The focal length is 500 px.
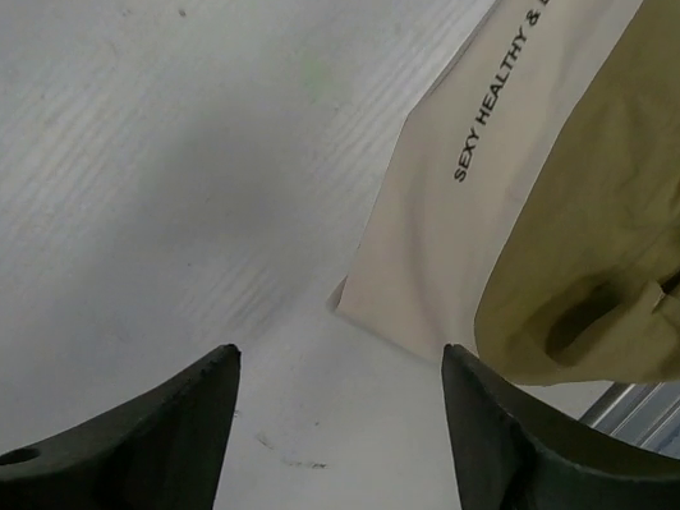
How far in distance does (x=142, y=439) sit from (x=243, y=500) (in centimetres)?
19.1

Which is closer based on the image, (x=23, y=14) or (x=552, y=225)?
(x=23, y=14)

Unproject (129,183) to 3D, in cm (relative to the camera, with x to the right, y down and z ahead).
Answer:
(-7.8, -2.6, 19.0)

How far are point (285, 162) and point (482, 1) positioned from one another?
101mm

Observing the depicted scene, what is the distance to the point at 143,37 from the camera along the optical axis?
17.6cm

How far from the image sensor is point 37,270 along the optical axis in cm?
19.2

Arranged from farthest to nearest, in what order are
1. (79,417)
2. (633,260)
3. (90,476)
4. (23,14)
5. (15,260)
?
(633,260) > (79,417) > (15,260) > (23,14) > (90,476)

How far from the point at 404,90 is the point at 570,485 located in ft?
0.565

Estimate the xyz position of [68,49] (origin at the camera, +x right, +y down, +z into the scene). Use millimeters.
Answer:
(-90, -69, 172)

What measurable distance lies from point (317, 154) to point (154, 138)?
2.39 inches

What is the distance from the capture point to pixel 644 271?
0.249 m

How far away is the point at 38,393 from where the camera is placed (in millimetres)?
207

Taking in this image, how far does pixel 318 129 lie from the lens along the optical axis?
198 mm

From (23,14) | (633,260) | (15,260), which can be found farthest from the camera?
(633,260)

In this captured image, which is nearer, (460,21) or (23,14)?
(23,14)

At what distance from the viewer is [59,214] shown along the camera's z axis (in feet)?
0.615

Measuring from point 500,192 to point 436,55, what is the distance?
0.221 ft

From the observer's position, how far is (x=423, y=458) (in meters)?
0.266

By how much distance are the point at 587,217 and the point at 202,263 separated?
6.89 inches

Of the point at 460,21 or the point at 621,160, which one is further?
the point at 621,160

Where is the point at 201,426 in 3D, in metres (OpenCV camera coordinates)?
(-0.030, 0.038, 0.110)

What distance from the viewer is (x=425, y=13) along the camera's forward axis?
0.634 feet

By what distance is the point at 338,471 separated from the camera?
10.05 inches
